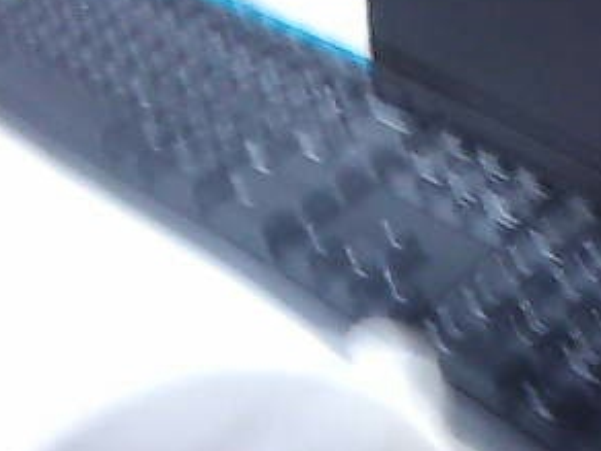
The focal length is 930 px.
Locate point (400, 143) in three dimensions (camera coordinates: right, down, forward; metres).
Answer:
(0.041, -0.034, 0.381)

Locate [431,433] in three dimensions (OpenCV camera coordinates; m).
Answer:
(0.022, 0.034, 0.159)

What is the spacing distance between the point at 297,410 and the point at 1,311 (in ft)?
0.727

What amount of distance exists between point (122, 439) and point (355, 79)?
0.899ft

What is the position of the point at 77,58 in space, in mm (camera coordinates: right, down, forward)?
(-107, -81, 460)

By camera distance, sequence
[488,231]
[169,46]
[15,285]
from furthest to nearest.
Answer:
[169,46]
[15,285]
[488,231]

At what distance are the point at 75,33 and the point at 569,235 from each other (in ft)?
0.907

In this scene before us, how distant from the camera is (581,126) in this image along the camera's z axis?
9.78 inches

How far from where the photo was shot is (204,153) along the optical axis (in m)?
0.389

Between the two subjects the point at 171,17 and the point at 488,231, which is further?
the point at 171,17

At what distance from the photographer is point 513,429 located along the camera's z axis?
0.899ft

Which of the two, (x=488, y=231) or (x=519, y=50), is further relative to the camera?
(x=488, y=231)

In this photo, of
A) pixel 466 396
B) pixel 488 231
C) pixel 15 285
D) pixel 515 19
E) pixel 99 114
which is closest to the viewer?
pixel 515 19

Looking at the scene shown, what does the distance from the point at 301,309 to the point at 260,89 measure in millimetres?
131

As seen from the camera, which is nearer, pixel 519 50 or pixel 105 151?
pixel 519 50

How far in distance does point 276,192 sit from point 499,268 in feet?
0.308

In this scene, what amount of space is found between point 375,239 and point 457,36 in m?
0.093

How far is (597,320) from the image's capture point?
0.972ft

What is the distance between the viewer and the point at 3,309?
37.0 centimetres

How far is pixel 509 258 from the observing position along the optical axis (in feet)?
1.060

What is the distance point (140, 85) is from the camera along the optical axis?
436 millimetres

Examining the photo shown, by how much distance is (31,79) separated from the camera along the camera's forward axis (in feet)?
1.476

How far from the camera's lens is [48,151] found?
0.427 meters
